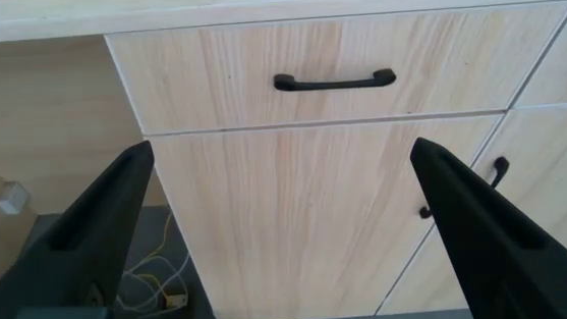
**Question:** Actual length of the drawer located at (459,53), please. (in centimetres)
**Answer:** 48.3 cm

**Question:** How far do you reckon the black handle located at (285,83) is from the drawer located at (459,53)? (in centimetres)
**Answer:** 20.3 cm

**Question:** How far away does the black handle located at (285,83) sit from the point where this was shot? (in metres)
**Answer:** 0.367 m

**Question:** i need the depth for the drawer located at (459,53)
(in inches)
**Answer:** 14.8 in

